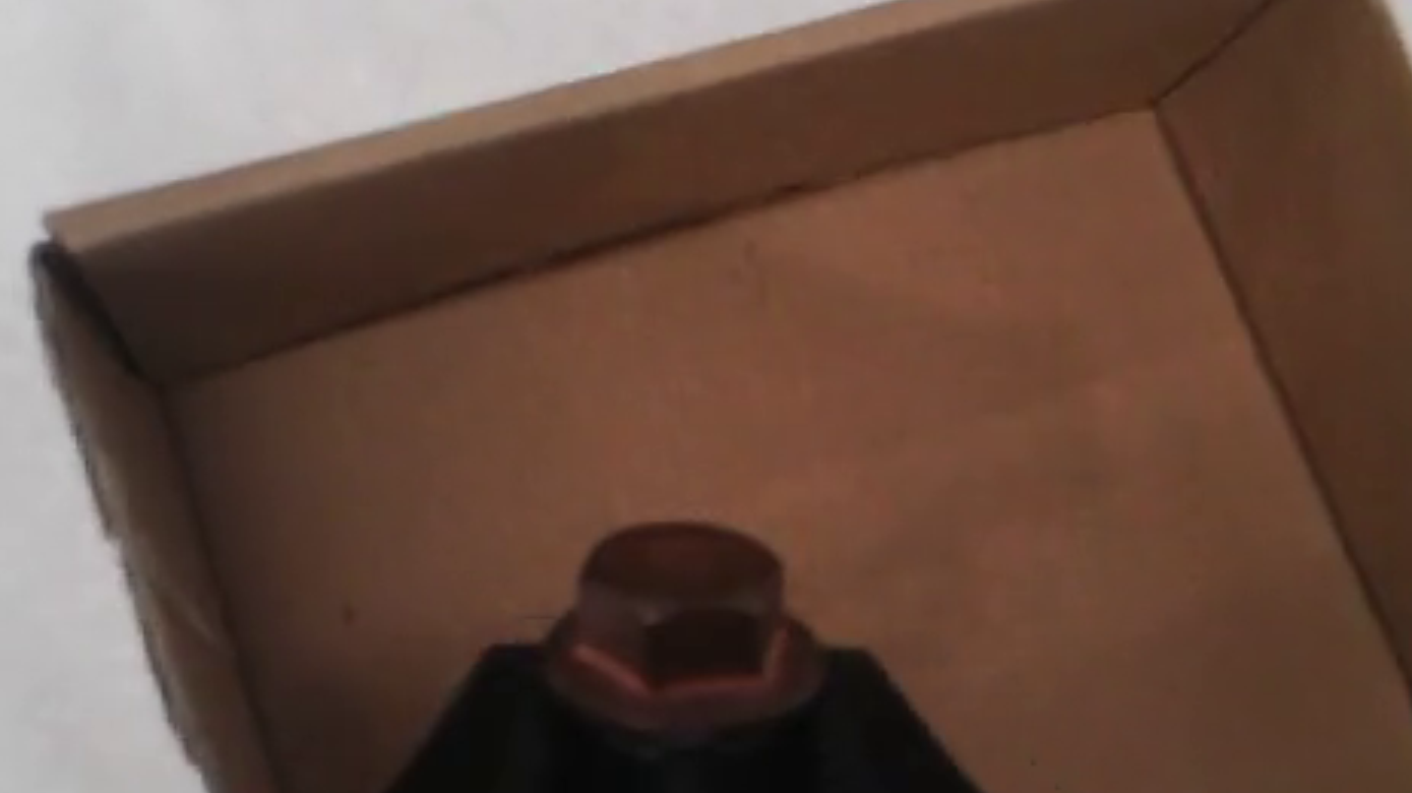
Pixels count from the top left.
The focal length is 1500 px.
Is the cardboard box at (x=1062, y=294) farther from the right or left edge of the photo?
Left.
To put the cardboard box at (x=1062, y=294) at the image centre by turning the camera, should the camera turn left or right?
Right.
